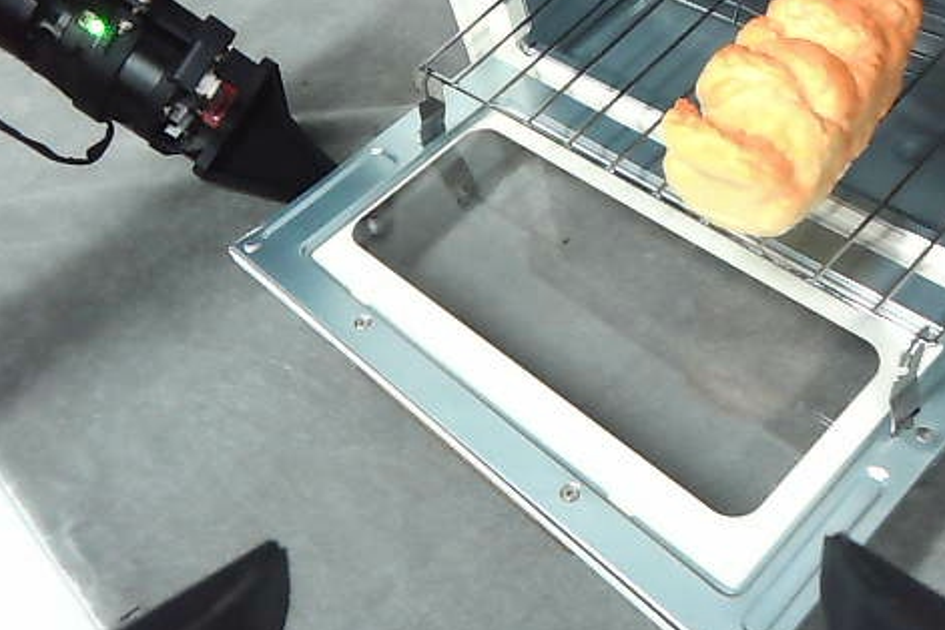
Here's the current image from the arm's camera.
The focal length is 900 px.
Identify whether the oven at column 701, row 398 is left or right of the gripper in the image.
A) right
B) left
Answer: A) right
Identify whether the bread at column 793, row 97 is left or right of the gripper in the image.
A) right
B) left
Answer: A) right
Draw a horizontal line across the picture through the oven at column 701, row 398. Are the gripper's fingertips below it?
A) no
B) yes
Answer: B) yes
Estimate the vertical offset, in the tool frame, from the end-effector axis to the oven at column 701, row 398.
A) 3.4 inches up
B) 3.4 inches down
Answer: B) 3.4 inches down
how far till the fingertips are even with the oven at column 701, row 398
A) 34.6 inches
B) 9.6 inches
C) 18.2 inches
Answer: B) 9.6 inches
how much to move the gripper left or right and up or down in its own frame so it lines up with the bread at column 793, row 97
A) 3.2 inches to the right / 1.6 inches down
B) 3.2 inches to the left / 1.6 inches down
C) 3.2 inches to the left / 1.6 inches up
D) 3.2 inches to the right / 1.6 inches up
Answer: D) 3.2 inches to the right / 1.6 inches up
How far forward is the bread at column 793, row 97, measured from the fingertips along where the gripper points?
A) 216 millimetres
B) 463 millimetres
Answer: A) 216 millimetres
